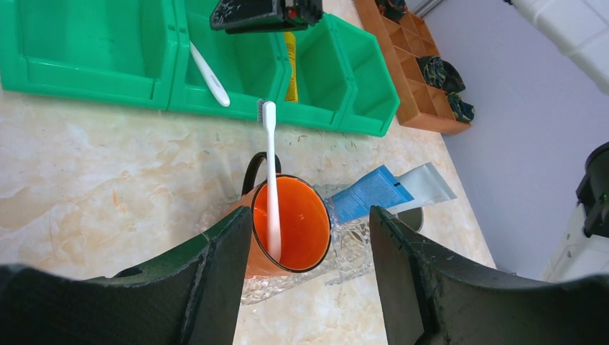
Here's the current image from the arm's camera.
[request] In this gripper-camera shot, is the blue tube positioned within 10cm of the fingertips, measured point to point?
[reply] No
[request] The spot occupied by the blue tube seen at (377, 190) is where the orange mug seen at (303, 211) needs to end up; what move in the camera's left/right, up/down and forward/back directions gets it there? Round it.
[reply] 7cm to the right, 2cm up, 3cm back
